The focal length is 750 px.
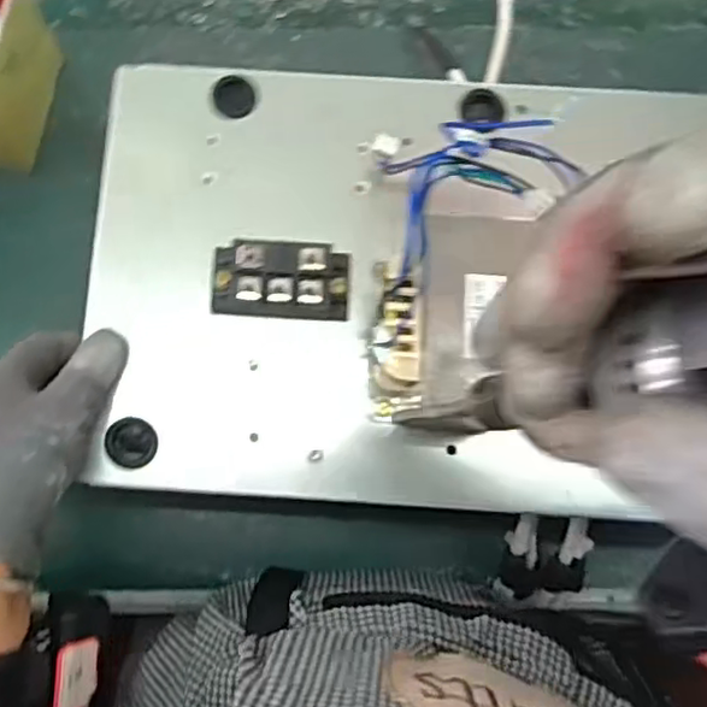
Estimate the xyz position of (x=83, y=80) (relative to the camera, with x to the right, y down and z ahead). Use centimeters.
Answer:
(-21.8, -22.0, 56.4)

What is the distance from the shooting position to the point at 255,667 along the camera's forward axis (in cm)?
31.0

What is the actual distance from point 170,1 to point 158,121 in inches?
8.52

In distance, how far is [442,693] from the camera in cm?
32.2

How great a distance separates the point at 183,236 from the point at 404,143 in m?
0.146

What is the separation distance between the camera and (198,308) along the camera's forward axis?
42.8cm

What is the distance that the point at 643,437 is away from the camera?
0.142 meters

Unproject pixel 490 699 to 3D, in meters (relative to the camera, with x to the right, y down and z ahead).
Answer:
(0.054, 0.140, 0.330)

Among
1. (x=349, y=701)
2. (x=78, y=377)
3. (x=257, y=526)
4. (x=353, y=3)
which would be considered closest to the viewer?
(x=349, y=701)

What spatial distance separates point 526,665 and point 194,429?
0.215 metres

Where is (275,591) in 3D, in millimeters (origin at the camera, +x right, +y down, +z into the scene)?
(-48, 136, 447)

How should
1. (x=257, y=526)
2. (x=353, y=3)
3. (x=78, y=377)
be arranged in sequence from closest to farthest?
(x=78, y=377) → (x=257, y=526) → (x=353, y=3)

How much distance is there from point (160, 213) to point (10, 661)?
0.814 feet

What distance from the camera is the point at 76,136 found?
1.865 ft

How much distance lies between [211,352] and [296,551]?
187 mm

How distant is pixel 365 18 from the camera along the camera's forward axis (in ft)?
1.984

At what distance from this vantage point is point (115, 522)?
1.779 feet

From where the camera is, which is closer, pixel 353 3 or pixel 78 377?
pixel 78 377

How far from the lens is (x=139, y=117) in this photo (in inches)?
17.32

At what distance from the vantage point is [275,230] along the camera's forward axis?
1.456ft

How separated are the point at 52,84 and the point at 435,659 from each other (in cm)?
48.5

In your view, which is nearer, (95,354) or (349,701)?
(349,701)
